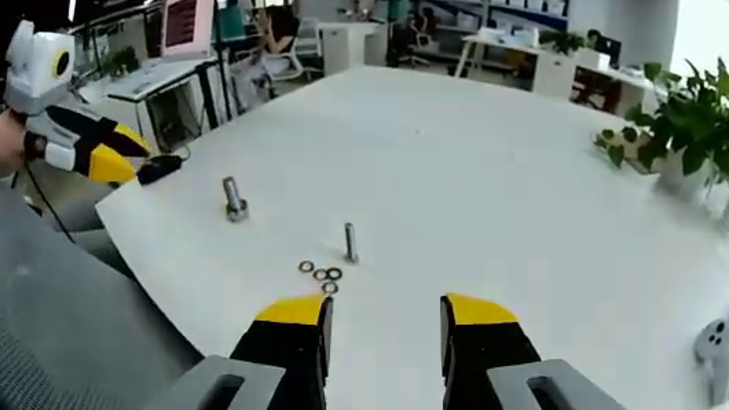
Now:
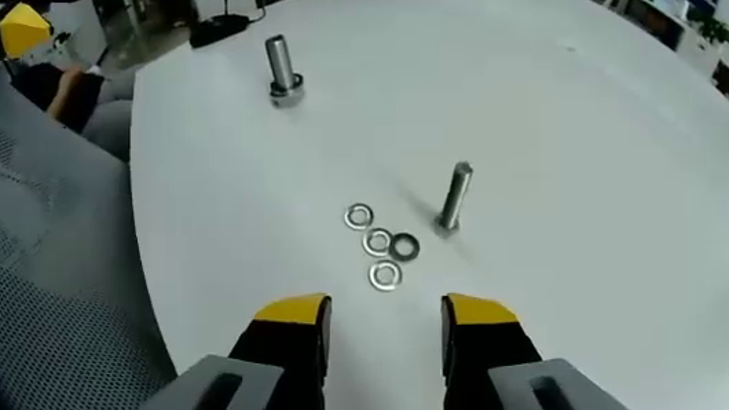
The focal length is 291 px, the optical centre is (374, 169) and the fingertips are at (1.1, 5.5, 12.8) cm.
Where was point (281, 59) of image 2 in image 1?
[233, 192]
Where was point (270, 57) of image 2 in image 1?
[226, 192]
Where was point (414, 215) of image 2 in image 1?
[333, 257]
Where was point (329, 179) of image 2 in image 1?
[279, 253]
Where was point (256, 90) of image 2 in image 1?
[214, 213]
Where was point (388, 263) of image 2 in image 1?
[328, 283]
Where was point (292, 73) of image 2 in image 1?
[239, 199]
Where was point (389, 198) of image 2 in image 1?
[318, 253]
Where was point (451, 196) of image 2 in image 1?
[349, 241]
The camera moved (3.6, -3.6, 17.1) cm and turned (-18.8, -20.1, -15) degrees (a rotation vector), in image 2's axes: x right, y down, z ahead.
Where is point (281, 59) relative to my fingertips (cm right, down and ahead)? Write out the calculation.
Match in image 1: (233, 192)
Lens distortion: too large to triangulate
Depth by eye ≈ 23.7 cm
Right of the camera ≈ -8.3 cm
Down from the camera ≈ -9.7 cm
From the fingertips = (right, down, depth) - fingertips = (-8.3, -9.7, 23.7) - (1.1, 5.5, 12.8) = (-9.4, -15.2, 10.9) cm
Between the fingers? no
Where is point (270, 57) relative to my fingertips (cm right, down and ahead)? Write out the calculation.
Match in image 1: (226, 192)
Lens distortion: too large to triangulate
Depth by eye ≈ 23.3 cm
Right of the camera ≈ -9.3 cm
Down from the camera ≈ -10.0 cm
From the fingertips = (right, down, depth) - fingertips = (-9.3, -10.0, 23.3) - (1.1, 5.5, 12.8) = (-10.4, -15.5, 10.5) cm
Between the fingers? no
